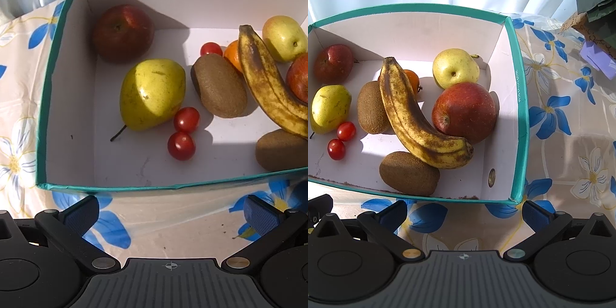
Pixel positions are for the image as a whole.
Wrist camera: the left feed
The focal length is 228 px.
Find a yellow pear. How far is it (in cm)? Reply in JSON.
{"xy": [151, 93], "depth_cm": 18.4}
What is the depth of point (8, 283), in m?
0.042
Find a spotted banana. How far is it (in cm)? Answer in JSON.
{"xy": [276, 87], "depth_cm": 19.1}
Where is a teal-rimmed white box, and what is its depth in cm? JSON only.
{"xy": [54, 69], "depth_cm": 13.7}
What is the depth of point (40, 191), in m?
0.213
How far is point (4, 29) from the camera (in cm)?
28.0
